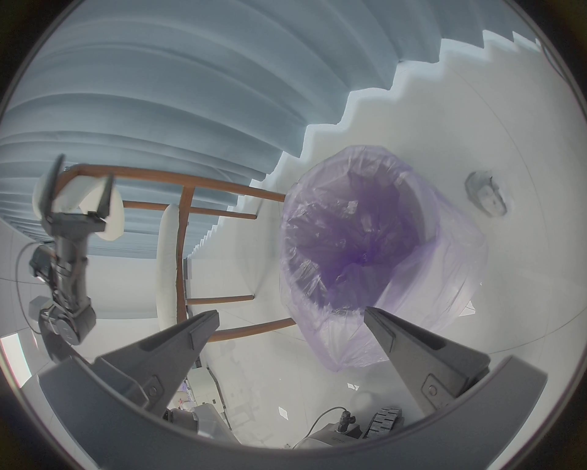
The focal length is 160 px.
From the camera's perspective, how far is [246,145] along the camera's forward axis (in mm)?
554

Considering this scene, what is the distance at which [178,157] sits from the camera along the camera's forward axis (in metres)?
0.469

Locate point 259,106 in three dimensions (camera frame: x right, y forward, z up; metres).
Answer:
(-0.106, 0.401, 0.398)

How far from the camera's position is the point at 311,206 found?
0.864ft

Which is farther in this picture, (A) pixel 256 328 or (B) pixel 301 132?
(B) pixel 301 132

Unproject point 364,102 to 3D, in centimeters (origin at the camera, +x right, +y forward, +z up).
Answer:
(22.9, 38.6, 42.1)

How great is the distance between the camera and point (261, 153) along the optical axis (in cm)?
60.8

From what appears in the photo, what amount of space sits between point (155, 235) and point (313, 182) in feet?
5.946

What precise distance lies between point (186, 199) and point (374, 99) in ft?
2.019

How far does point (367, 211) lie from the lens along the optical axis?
0.758 feet

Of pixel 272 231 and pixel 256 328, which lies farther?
pixel 272 231

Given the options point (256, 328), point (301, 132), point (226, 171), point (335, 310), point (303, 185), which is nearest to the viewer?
point (335, 310)

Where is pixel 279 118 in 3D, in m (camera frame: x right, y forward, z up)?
(-0.047, 0.456, 0.388)

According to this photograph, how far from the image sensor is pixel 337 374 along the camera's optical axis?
408 mm

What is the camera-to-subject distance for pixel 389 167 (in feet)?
0.487

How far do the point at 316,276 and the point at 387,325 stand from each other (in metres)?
0.165

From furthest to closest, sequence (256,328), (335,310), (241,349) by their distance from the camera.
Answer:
(241,349) > (256,328) > (335,310)

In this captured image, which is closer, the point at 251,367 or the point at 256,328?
the point at 256,328

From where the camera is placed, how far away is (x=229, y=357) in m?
1.088

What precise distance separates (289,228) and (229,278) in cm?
96.6

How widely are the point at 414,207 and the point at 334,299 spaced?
0.146 metres

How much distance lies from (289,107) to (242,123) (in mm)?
176

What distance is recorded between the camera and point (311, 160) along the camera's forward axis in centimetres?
55.8
